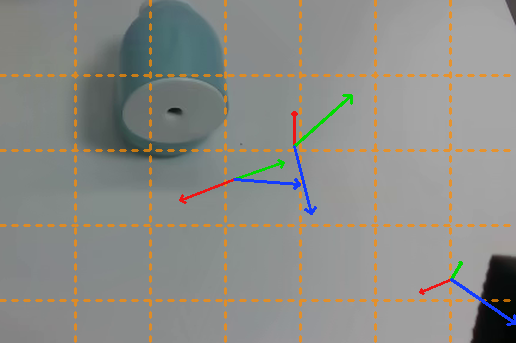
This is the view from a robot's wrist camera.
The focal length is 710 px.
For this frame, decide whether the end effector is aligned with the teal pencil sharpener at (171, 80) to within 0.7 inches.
No.

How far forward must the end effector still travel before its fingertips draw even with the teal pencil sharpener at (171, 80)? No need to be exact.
Approximately 10 inches.

